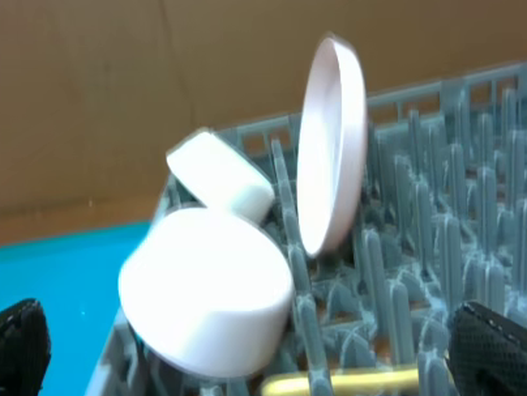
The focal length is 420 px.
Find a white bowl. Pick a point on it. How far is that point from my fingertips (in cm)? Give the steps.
Where the fingertips would meet: at (247, 323), depth ≈ 9.5 cm
White bowl: at (206, 288), depth ≈ 24.1 cm
Forward = object depth - fingertip depth = 24.1 - 9.5 = 14.6 cm
Right of the fingertips ≈ -2.3 cm
Down from the fingertips ≈ 3.4 cm
Straight-line distance = √(forward² + right² + down²) = √(14.6² + (-2.3)² + 3.4²) = 15.2 cm
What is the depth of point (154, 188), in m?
0.683
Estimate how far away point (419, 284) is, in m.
0.332
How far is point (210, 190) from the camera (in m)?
0.384
